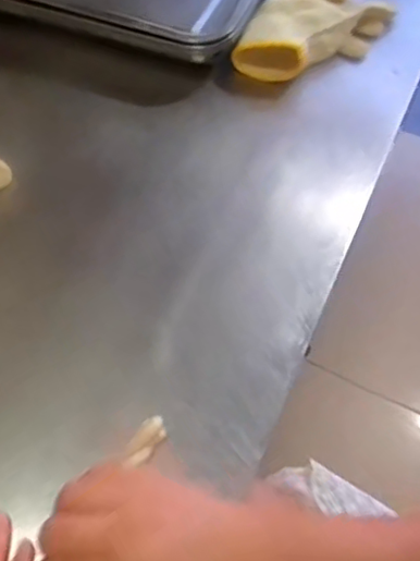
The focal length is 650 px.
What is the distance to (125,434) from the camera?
47.3 centimetres

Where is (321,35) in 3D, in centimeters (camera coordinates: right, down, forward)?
(11.1, -24.2, 62.9)

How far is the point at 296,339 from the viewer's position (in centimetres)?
51.4

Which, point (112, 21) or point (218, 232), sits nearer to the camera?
point (218, 232)

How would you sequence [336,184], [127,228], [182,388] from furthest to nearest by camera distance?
[336,184], [127,228], [182,388]

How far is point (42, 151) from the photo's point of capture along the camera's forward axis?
1.922 ft

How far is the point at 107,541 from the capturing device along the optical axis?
1.259 feet

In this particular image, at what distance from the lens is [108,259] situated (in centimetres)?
52.6

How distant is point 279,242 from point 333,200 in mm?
72

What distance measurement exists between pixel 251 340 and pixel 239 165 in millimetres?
162

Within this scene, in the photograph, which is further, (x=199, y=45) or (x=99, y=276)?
(x=199, y=45)

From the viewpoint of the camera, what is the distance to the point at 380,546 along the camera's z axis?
42.6cm

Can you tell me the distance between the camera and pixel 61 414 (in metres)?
0.490

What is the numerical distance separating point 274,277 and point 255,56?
232 mm

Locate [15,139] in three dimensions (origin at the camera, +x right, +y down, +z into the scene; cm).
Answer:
(-18.8, -13.5, 60.3)

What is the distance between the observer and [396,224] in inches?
58.27

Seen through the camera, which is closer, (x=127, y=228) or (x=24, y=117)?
(x=127, y=228)

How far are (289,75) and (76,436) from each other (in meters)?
0.377

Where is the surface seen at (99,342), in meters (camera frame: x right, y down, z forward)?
(-0.085, 0.045, 0.506)

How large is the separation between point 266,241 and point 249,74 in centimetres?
18.7

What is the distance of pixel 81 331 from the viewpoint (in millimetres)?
510

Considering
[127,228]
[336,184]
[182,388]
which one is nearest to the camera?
[182,388]

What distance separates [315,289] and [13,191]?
26.9cm
